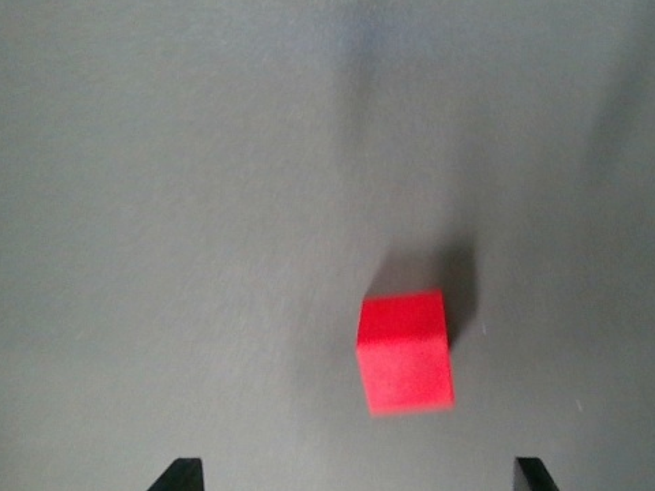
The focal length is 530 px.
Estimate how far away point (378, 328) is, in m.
0.207
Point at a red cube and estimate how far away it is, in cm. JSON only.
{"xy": [401, 349], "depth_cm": 19.7}
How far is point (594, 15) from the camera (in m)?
0.170
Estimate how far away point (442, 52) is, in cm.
17.8
